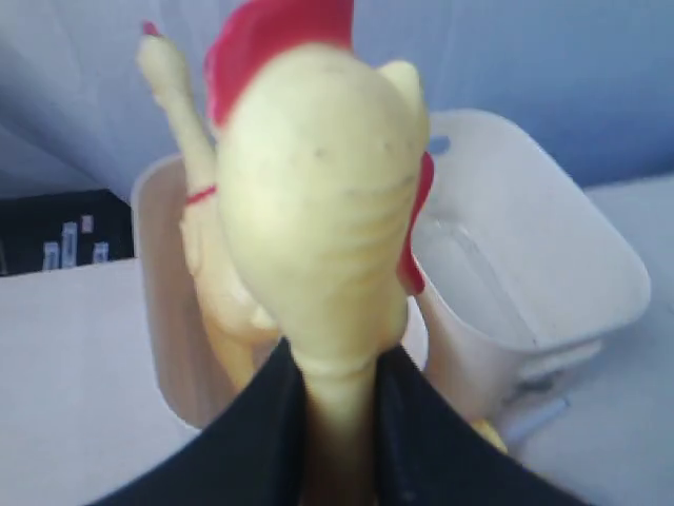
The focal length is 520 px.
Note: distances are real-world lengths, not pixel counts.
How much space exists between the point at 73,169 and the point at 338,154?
81.8 centimetres

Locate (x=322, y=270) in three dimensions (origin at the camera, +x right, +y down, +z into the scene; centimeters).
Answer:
(-0.2, 0.7, 8.7)

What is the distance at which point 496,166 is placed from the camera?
1.784ft

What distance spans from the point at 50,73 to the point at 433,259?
0.457 m

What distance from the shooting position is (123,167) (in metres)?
0.667

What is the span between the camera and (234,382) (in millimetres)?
421

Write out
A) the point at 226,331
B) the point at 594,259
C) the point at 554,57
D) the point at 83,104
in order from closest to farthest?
1. the point at 226,331
2. the point at 594,259
3. the point at 83,104
4. the point at 554,57

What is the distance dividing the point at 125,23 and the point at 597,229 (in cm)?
48.3

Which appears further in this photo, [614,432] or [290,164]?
[614,432]

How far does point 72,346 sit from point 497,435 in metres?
0.378

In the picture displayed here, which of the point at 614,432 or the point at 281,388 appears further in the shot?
the point at 614,432

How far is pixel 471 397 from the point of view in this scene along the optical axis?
416 mm

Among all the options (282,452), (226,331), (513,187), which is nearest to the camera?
(282,452)

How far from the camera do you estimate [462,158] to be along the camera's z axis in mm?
565

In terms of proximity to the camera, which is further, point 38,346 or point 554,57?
point 554,57

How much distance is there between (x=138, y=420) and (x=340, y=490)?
385 mm

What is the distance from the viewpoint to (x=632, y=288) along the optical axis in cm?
40.5

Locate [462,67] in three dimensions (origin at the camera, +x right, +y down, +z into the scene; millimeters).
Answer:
(159, -201, 650)

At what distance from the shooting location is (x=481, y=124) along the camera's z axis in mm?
538

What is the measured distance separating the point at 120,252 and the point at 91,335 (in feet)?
1.080

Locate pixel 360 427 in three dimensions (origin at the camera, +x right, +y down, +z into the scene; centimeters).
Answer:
(0.5, 3.8, 9.9)

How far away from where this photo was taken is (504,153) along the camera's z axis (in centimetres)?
53.0

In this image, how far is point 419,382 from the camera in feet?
0.302
